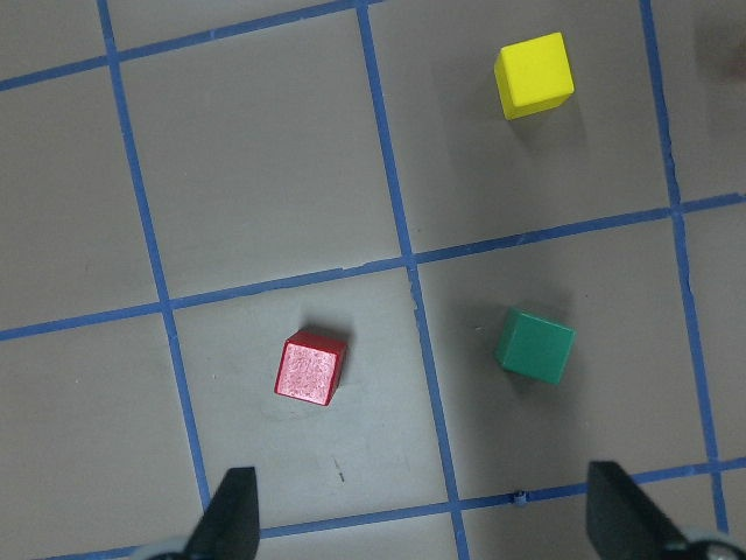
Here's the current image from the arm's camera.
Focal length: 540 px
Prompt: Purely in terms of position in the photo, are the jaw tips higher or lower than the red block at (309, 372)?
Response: lower

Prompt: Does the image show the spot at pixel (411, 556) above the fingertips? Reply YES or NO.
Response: NO

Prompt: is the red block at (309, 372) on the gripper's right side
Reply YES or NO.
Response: NO

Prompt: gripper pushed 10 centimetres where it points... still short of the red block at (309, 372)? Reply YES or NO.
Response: YES

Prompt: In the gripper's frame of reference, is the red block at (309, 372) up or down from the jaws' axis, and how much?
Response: down by 5.5 centimetres

